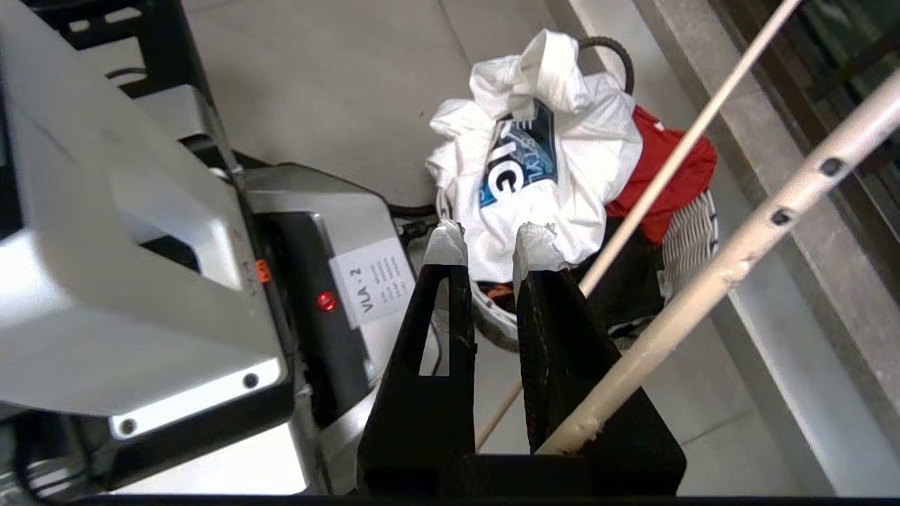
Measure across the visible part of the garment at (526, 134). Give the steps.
True size ~ 26.4 cm
Edge pixels: (491, 60), (584, 257)
Apparent size = sqrt((584 - 491)**2 + (257 - 60)**2) = 218 px
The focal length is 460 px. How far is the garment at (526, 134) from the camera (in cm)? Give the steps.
Distance from the camera = focal length * true size / apparent size = 460 * 26.4 / 218 = 55.7 cm
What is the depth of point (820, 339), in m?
0.707
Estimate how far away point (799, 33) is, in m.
0.689
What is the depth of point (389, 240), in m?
0.635
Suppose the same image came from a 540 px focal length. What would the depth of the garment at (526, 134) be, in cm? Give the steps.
Distance from the camera = focal length * true size / apparent size = 540 * 26.4 / 218 = 65.4 cm
